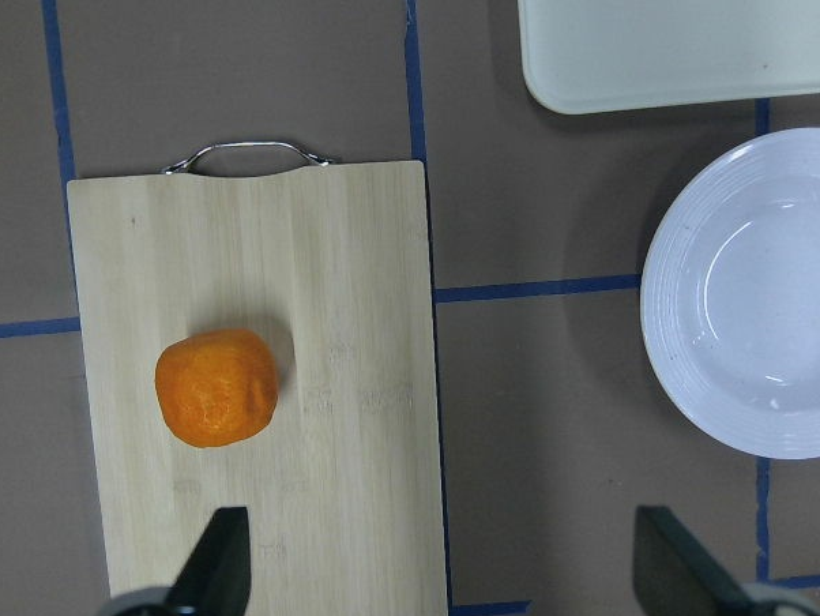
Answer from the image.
The round white plate at (730,280) is to the right of the end effector, true?
A) No
B) Yes
Answer: B)
The orange at (215,379) is to the right of the end effector, true?
A) Yes
B) No
Answer: B)
For this image, determine the depth of the round white plate at (730,280).
A) 44.3 centimeters
B) 23.2 centimeters
Answer: A)
vertical distance from gripper axis to the round white plate at (730,280) (gripper frame)?
A) up 3.7 centimeters
B) down 3.7 centimeters
Answer: A)
Estimate how far from the lens the orange at (215,379) is.
A) 74.9 centimeters
B) 148.4 centimeters
C) 37.8 centimeters
D) 293.9 centimeters
Answer: C)
